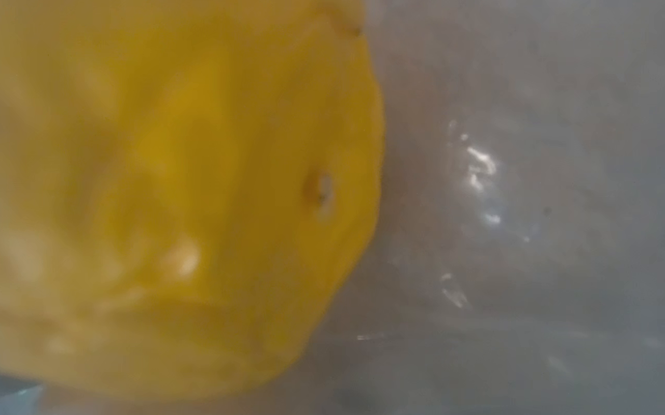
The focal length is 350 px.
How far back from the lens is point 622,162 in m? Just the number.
0.053
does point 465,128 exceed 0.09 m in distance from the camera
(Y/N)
N.
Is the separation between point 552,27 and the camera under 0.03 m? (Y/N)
N.
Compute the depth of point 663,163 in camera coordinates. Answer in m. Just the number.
0.050
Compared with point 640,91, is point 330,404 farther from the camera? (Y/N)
Y.
